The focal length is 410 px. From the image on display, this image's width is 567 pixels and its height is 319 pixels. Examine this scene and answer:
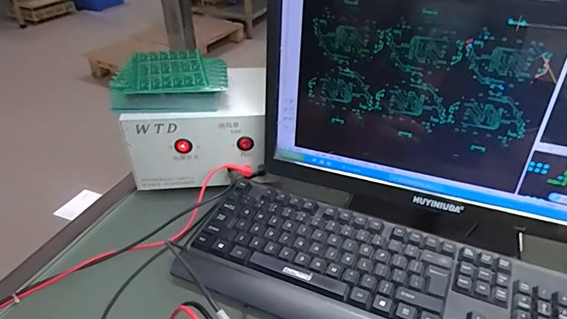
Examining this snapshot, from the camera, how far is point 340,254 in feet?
1.489

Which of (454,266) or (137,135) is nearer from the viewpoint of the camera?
(454,266)

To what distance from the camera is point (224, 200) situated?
53.3 cm

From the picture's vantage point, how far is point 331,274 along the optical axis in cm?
43.4

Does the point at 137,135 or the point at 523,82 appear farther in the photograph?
the point at 137,135

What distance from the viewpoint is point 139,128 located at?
0.543 m

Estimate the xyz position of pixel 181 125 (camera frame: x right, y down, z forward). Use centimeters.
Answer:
(-12.9, -4.2, 54.6)

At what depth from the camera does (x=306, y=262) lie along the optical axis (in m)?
0.447

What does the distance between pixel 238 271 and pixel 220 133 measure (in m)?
0.189

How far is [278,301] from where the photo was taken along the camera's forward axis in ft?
1.400

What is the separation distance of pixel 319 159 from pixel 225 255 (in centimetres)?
16.3

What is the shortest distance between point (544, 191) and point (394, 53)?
0.705 feet

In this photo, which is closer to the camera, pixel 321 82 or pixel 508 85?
pixel 508 85

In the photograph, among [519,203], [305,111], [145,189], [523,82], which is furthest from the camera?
[145,189]

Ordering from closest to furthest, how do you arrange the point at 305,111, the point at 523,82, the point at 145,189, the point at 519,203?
the point at 523,82, the point at 519,203, the point at 305,111, the point at 145,189

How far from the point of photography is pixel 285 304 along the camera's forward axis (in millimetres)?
424

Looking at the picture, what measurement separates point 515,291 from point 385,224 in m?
0.155

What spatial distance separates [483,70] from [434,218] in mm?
234

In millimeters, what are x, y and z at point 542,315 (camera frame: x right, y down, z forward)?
(259, 156, 382)

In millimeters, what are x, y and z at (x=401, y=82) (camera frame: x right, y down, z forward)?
(126, -81, 436)

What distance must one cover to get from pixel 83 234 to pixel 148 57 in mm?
253

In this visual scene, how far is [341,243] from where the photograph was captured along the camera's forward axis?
18.32 inches

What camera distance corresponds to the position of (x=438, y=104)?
1.410 ft
